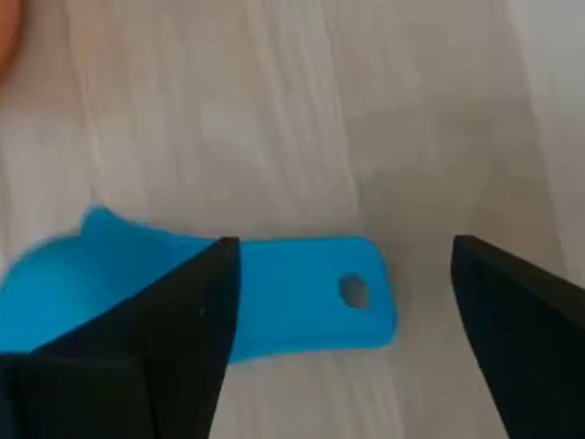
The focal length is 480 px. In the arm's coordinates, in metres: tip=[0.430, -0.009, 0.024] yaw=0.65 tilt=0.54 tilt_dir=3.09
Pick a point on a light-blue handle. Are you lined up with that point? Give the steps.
Light-blue handle: at (290, 305)
Where the gripper would land: (367, 242)
Gap right in the picture ≈ -0.020 m
Gap up in the picture ≈ -0.018 m
Picture right, in the arm's axes = (cos(yaw), sin(yaw)) = (cos(0.65), sin(0.65)) = (0.796, 0.605)
Picture up, in the arm's axes = (-sin(yaw), cos(yaw)) = (-0.605, 0.796)
Move = gap right × picture right + gap up × picture up = -0.020 × (0.796, 0.605) + (-0.018) × (-0.605, 0.796) = (-0.005, -0.026) m
New position = tip + move = (0.430, -0.009) + (-0.005, -0.026) = (0.425, -0.035) m
Distance to move = √((-0.005)² + (-0.026)²) = 0.026 m
Lined up (within 0.02 m)? 0.026 ≥ 0.02, so no
